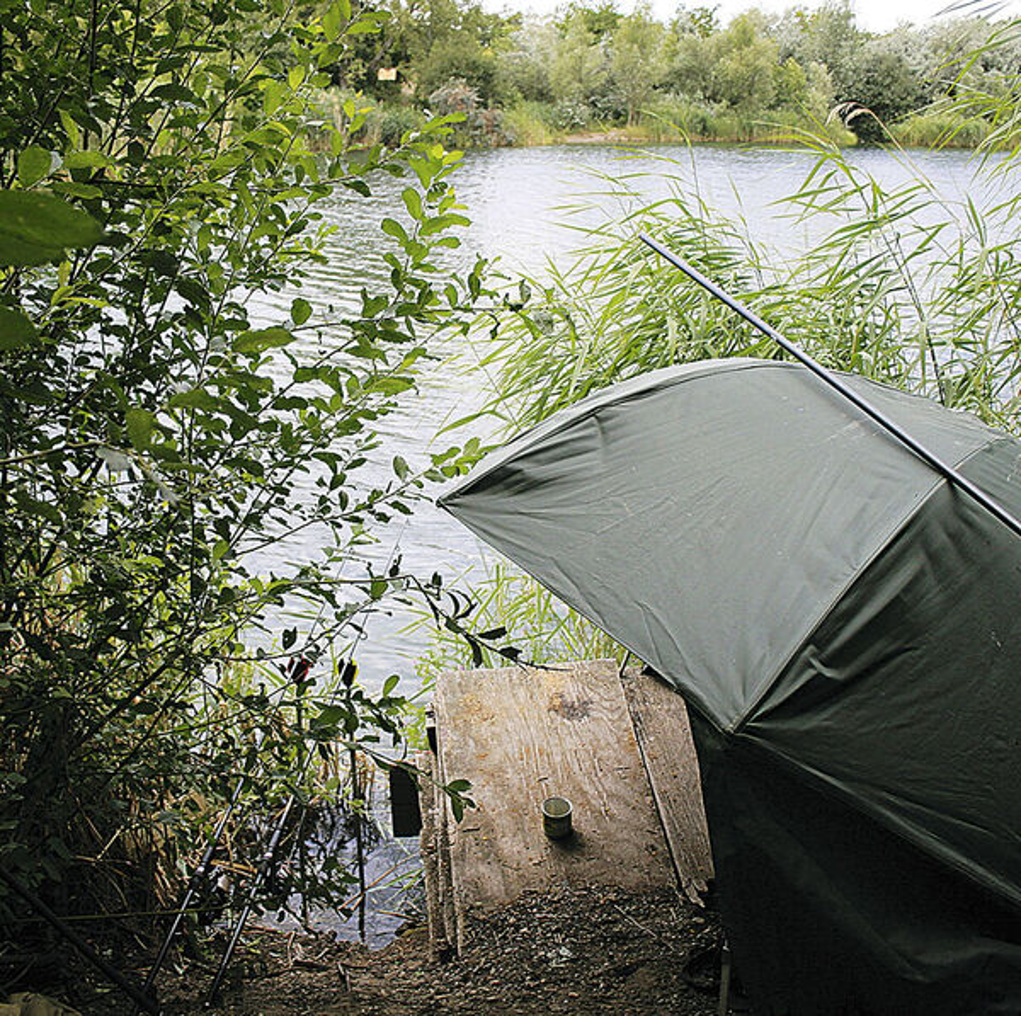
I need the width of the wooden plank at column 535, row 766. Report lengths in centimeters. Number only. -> 60.0
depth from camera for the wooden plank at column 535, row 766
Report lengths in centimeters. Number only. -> 443.7
